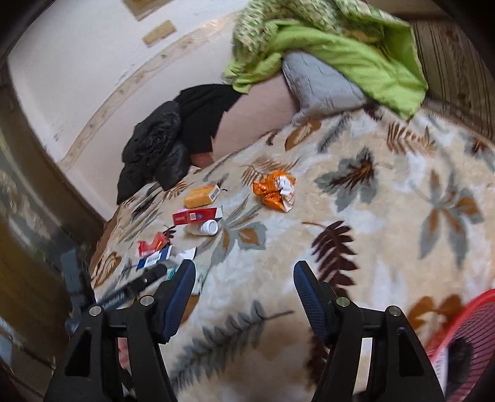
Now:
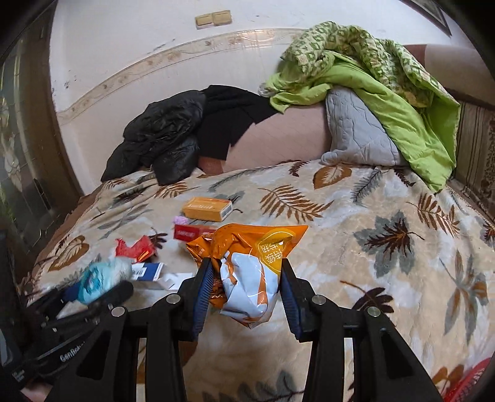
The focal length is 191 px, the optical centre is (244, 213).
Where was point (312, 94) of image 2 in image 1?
[267, 67]
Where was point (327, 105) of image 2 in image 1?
[284, 71]
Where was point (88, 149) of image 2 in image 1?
[97, 183]
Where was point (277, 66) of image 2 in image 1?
[231, 52]
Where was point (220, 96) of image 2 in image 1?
[191, 98]
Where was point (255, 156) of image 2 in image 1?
[236, 139]
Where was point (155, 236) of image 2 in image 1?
[167, 230]
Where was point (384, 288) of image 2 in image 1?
[343, 220]
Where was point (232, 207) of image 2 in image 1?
[219, 189]
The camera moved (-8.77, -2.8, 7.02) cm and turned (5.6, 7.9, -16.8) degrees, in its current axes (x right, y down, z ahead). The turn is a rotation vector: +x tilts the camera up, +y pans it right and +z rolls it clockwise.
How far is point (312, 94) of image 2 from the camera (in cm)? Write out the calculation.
Match in image 1: (267, 67)
Lens distortion: too large to triangulate
Depth by eye ≈ 54.0 cm
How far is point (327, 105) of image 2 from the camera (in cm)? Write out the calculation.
Match in image 1: (284, 71)
Lens distortion: too large to triangulate
Depth by eye ≈ 54.4 cm
